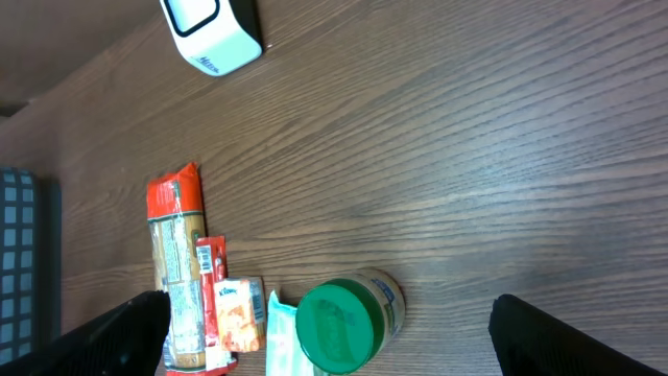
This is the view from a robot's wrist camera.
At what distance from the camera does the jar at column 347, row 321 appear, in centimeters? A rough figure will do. 25 centimeters
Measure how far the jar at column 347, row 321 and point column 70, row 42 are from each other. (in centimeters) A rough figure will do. 68 centimeters
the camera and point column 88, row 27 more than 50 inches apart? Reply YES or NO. NO
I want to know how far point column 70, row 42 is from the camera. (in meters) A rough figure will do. 0.59 meters
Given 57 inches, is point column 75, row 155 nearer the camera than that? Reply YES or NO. YES
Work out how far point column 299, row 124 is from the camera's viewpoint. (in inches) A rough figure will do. 15 inches
